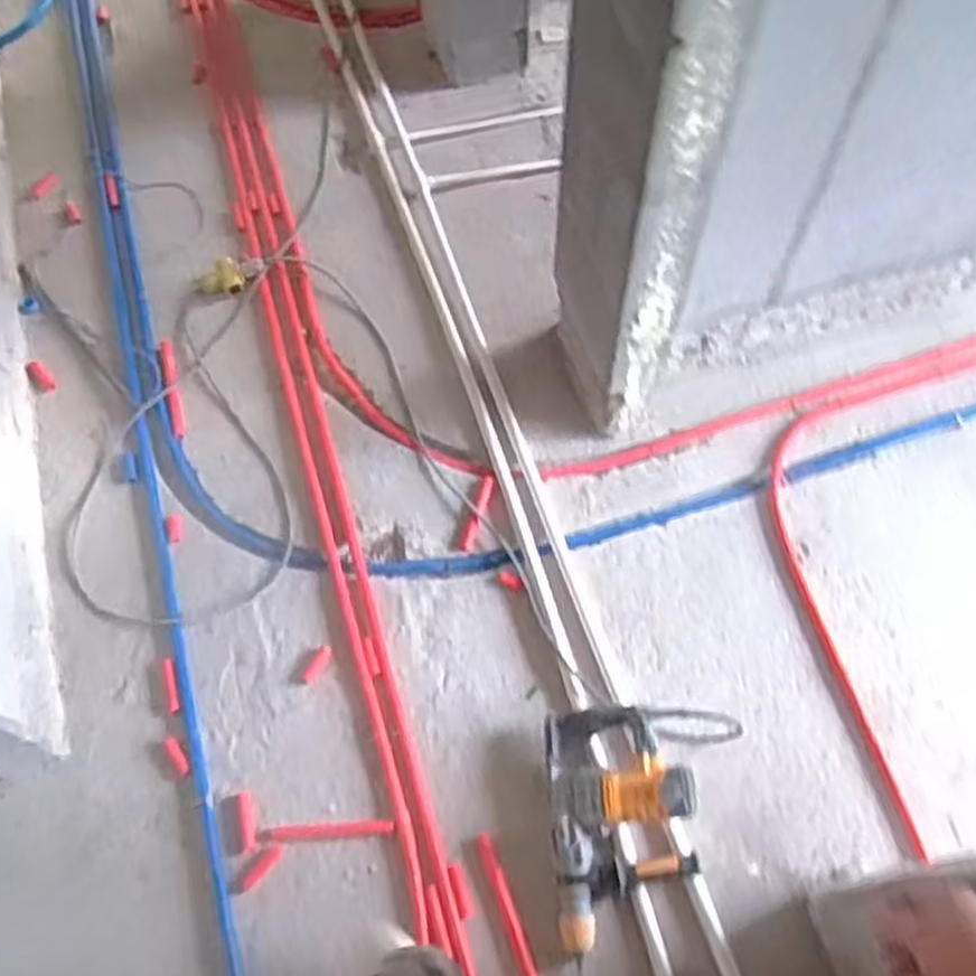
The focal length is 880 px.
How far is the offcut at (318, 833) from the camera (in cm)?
142.1
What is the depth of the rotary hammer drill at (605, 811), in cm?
138.9
